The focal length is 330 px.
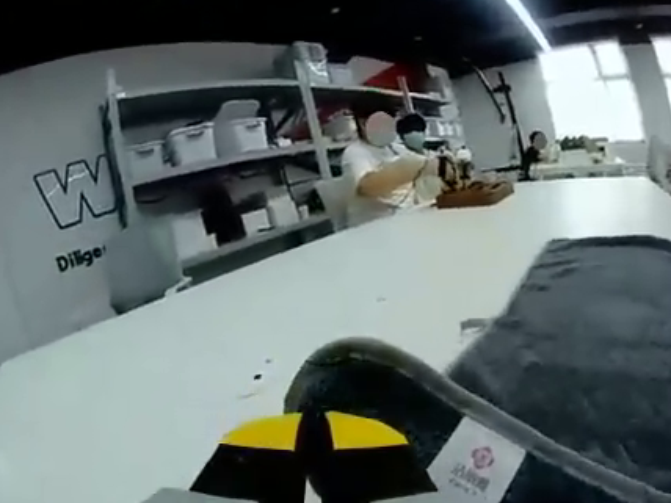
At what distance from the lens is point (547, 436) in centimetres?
15.8

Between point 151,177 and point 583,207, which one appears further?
point 151,177

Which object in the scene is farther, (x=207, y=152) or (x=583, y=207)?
(x=207, y=152)

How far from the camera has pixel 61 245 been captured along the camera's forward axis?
171.7 cm

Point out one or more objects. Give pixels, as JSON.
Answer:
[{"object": "pale grey wall", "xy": [22, 190]}, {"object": "towel", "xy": [616, 362]}]

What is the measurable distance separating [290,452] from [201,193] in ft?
8.799

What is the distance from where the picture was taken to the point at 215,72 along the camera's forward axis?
101.07 inches

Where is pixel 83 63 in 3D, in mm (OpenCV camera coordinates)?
(-1931, -1536, 1732)

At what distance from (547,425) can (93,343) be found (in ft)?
2.355

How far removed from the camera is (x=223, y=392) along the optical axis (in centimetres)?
30.9

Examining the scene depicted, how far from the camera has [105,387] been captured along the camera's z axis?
33.7cm

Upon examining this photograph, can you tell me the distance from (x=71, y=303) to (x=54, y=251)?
387 millimetres

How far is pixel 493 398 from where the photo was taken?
0.696ft

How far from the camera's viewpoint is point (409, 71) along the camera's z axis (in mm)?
4375

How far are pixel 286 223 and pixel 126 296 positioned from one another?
1417 millimetres

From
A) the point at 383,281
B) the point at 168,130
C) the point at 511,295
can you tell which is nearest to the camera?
the point at 511,295

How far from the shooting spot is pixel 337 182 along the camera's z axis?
1.560m

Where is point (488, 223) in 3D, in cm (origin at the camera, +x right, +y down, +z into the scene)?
(42.1, -8.1, 84.5)
